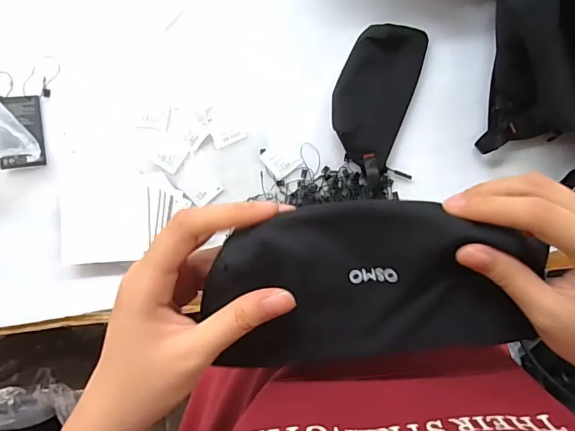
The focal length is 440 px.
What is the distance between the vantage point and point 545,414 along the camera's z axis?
0.750 feet

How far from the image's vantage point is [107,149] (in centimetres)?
58.4

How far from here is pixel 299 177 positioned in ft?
1.843

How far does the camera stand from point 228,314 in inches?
9.24

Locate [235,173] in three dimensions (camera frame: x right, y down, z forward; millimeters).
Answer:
(-64, -55, 571)

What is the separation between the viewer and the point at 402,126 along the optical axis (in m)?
0.558

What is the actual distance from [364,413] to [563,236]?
0.456 ft

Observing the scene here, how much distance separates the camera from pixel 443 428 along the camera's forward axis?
226 millimetres

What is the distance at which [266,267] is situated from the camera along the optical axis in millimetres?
235

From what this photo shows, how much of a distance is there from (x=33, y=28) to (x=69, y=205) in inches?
9.92

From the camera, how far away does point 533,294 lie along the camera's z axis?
8.38 inches

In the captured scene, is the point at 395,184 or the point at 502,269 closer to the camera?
the point at 502,269

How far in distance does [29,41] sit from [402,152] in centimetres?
50.9

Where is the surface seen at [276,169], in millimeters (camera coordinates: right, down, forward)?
(-12, -60, 562)

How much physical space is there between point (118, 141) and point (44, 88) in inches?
4.80

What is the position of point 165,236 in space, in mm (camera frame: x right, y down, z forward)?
(-59, 9, 227)

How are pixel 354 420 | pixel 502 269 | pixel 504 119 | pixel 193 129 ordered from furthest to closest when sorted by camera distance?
pixel 193 129, pixel 504 119, pixel 354 420, pixel 502 269

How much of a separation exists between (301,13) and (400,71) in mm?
179

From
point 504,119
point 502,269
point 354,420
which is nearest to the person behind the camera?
point 502,269

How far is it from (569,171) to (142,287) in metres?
0.505

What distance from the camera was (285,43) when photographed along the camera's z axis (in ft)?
1.985

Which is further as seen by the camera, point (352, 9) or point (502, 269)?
point (352, 9)

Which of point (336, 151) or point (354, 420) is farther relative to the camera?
point (336, 151)
